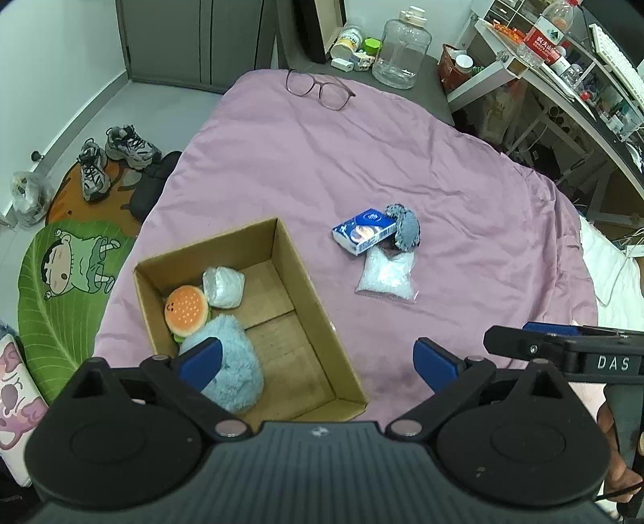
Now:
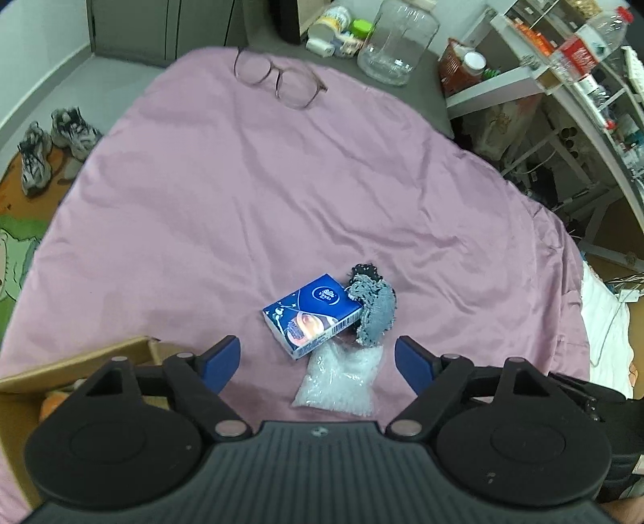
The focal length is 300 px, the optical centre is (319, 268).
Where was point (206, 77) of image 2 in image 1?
[267, 90]
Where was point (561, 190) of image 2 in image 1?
[562, 165]
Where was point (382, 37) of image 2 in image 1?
[389, 51]
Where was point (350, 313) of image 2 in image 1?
[389, 225]
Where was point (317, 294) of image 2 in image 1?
[367, 216]
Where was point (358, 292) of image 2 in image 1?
[393, 211]
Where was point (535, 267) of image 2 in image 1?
[531, 215]
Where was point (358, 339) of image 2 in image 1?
[397, 242]
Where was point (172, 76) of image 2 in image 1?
[241, 90]
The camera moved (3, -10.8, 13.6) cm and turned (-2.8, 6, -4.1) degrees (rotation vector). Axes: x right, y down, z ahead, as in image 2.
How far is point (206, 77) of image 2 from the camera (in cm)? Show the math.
In image 1: (267, 90)
Lens distortion: too large to triangulate
Estimated depth ~ 32.4 cm
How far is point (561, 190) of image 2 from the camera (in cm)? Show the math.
In image 1: (562, 165)
Lens distortion: too large to triangulate
Estimated depth ~ 81.3 cm
